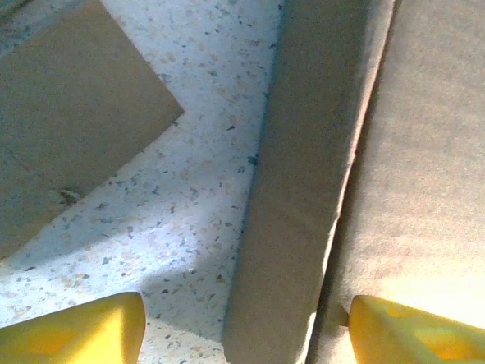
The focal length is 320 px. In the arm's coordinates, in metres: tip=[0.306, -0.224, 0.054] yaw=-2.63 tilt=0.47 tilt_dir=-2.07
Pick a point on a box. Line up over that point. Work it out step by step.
Box: at (377, 194)
Going straight down, the gripper lands at: (206, 256)
Offset right in the image ≈ 0.035 m
Offset up in the image ≈ 0.034 m
Image right, in the arm's axes = (cos(yaw), sin(yaw)) = (cos(-2.63), sin(-2.63)) = (-0.872, -0.490)
Image up, in the arm's axes = (-sin(yaw), cos(yaw)) = (0.490, -0.872)
Move = offset right * image right + offset up * image up = 0.035 * (-0.872, -0.490) + 0.034 * (0.490, -0.872) = (-0.014, -0.047) m
Target = tip + move = (0.306, -0.224) + (-0.014, -0.047) = (0.292, -0.271) m
Distance to move = sqrt((-0.014)^2 + (-0.047)^2) = 0.049 m
Lined up before the move (within 0.02 m)? 0.049 >= 0.02, so no
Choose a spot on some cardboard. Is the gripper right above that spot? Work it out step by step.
Cardboard: at (73, 103)
Going straight down, the gripper lands at: (206, 256)
Offset right in the image ≈ -0.042 m
Offset up in the image ≈ 0.059 m
Image right, in the arm's axes = (cos(yaw), sin(yaw)) = (cos(-2.63), sin(-2.63)) = (-0.872, -0.490)
Image up, in the arm's axes = (-sin(yaw), cos(yaw)) = (0.490, -0.872)
Move = offset right * image right + offset up * image up = -0.042 * (-0.872, -0.490) + 0.059 * (0.490, -0.872) = (0.066, -0.031) m
Target = tip + move = (0.306, -0.224) + (0.066, -0.031) = (0.372, -0.255) m
Distance to move = sqrt(0.066^2 + (-0.031)^2) = 0.073 m
Lined up (within 0.02 m)? 0.073 >= 0.02, so no
